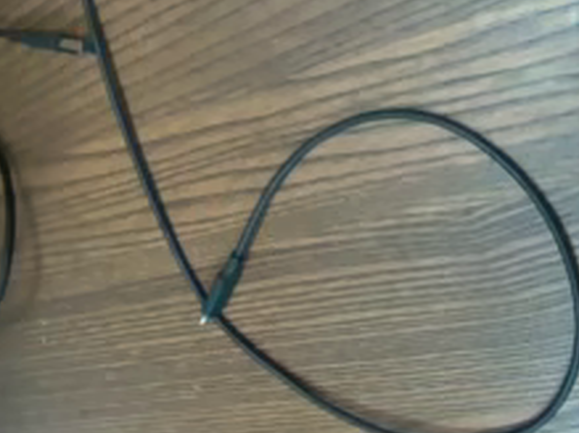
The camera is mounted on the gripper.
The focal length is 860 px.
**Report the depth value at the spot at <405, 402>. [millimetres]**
388

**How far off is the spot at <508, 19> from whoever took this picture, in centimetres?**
31.4

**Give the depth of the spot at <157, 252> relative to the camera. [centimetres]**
42.9

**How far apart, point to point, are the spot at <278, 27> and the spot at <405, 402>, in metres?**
0.175

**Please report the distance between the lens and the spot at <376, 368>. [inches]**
15.3

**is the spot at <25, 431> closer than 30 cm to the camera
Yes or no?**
no

